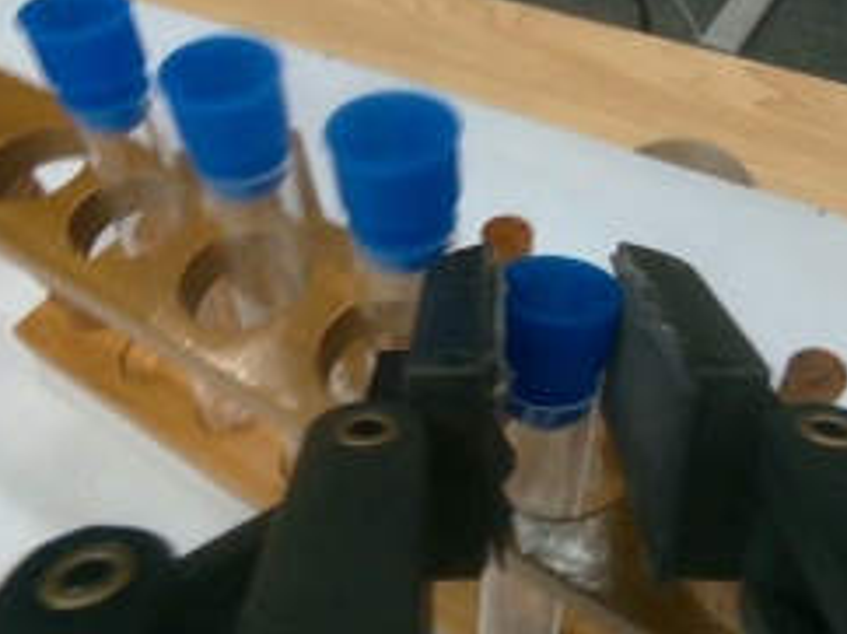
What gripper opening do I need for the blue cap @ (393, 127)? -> approximately 1.2 cm
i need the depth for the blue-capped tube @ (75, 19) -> approximately 11.3 cm
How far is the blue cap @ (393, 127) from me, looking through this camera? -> approximately 7.9 cm
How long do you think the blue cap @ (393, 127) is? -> approximately 1.9 cm
